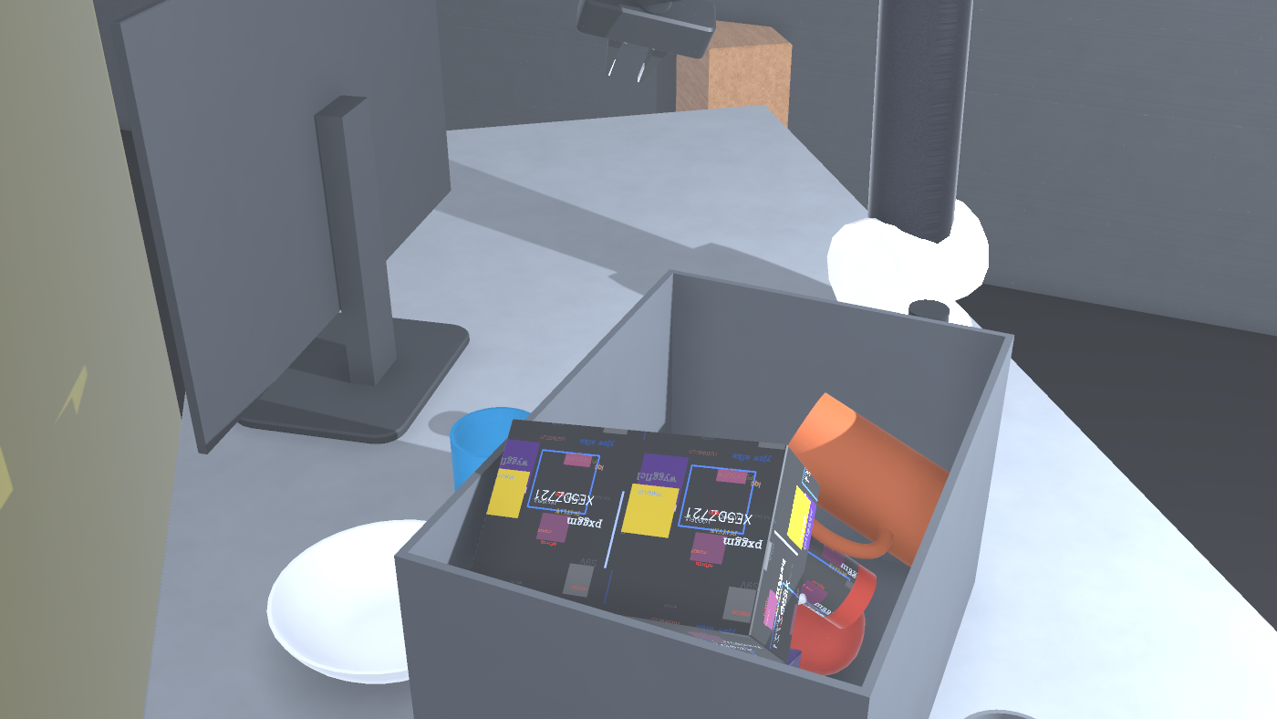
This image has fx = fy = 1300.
Looking from the camera, how much further away is the surface at x=7, y=517 than the mug at x=867, y=482, in centimetres?
Answer:
20.0 centimetres
Give the depth of the monitor at x=291, y=204 relative to the camera. I need it in centimetres.
Answer:
110.1 centimetres
Find the distance between the box at x=656, y=528 and the camera. I need it in centimetres.
Answer:
70.0 centimetres
how far is it the monitor at x=291, y=204 to the box at x=656, y=528
I need it in centimetres.
Answer:
55.0 centimetres
How far is the surface at x=758, y=438 from me, looking through this camera, in centimetres?
Answer:
102.7 centimetres
Is the surface at x=932, y=704 or is the surface at x=1109, y=165 the farther one from the camera?
Answer:
the surface at x=1109, y=165
